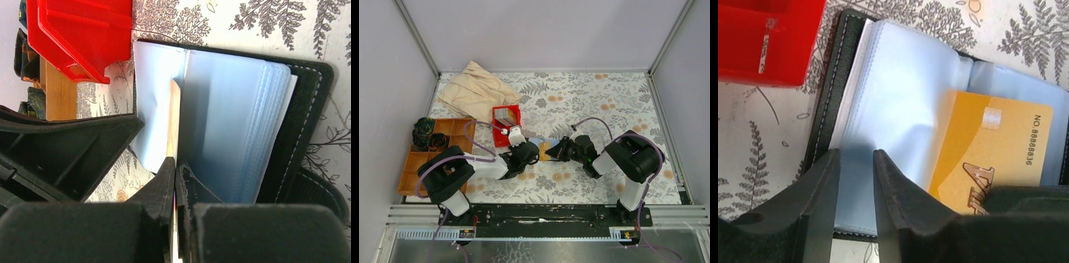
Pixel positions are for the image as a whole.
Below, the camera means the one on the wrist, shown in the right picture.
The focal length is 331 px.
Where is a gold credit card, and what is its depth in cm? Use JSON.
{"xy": [994, 147], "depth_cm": 16.3}
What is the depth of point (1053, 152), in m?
0.18
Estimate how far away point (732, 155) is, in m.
0.14
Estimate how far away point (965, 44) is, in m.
0.18
